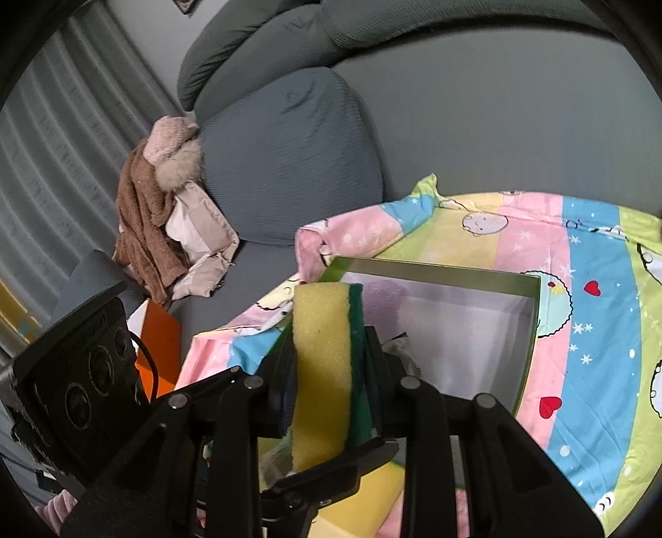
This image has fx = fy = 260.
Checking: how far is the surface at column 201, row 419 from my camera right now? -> approximately 61 mm
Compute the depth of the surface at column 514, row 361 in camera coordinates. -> approximately 210 mm
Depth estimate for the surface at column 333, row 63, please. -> approximately 418 mm
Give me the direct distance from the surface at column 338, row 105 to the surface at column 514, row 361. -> approximately 446 mm
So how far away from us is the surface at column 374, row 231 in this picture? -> approximately 402 mm
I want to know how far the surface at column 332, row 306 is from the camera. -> approximately 103 mm
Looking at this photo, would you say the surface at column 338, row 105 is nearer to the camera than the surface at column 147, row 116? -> yes
